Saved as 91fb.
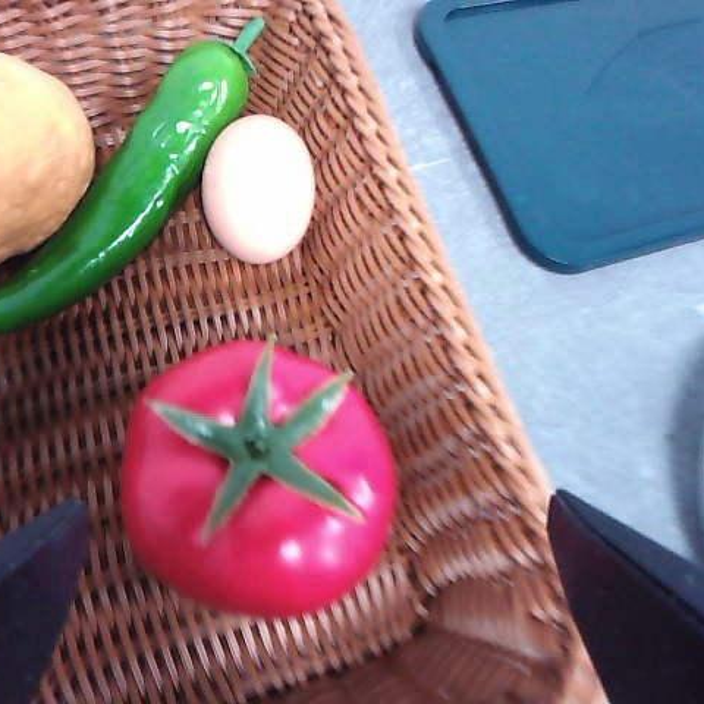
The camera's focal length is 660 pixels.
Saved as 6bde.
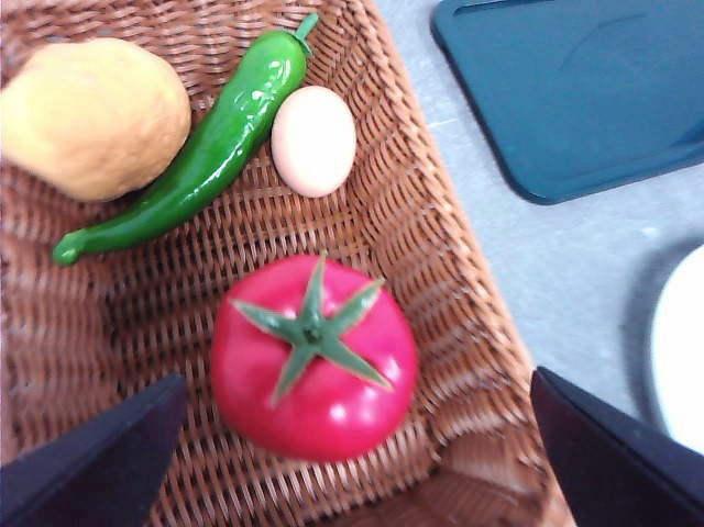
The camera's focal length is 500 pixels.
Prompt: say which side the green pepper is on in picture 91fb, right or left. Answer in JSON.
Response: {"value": "left"}

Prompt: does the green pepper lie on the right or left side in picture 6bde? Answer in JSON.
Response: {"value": "left"}

